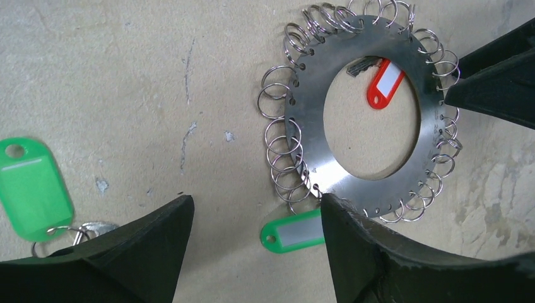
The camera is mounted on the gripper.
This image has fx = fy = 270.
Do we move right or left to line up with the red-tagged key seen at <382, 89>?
Right.
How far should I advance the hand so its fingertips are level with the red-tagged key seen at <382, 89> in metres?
Roughly 0.082 metres.
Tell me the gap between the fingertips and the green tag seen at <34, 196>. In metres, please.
Roughly 0.102 metres.
